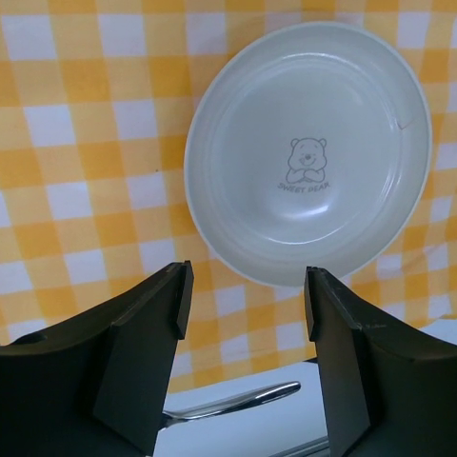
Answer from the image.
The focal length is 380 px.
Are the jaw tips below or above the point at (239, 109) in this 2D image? below
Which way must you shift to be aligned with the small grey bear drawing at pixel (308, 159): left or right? right
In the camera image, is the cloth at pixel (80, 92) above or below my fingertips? above
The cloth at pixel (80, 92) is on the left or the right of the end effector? left
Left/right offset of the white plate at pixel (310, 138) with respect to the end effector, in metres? 0.043 to the right
